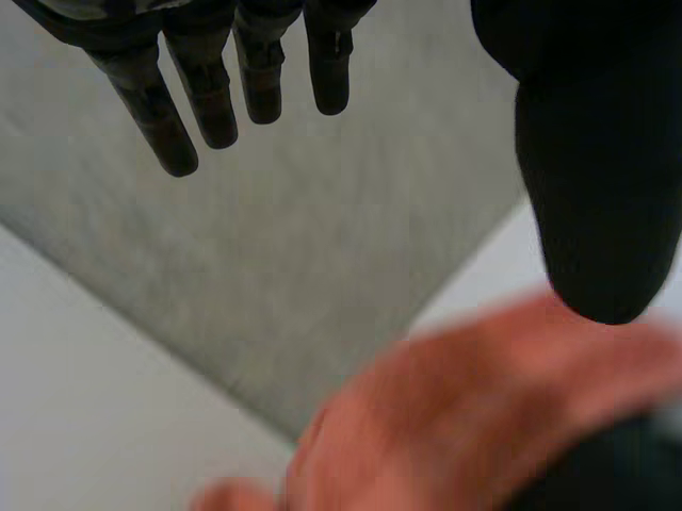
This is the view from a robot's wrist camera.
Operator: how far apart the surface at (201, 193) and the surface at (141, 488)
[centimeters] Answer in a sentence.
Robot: The vector from the surface at (201, 193) to the surface at (141, 488) has a length of 34.6 centimeters.
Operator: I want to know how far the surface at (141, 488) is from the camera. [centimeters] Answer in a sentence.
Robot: Seen from the camera, the surface at (141, 488) lies at a depth of 38.1 centimeters.
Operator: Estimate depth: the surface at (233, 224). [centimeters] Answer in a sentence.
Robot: The estimated depth of the surface at (233, 224) from the camera is 56.6 centimeters.
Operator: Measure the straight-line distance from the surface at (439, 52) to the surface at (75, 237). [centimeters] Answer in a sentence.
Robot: The segment joining the surface at (439, 52) and the surface at (75, 237) has a length of 55.1 centimeters.
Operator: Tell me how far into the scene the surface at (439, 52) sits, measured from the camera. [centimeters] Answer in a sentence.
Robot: From the lens, the surface at (439, 52) is about 58.0 centimeters away.
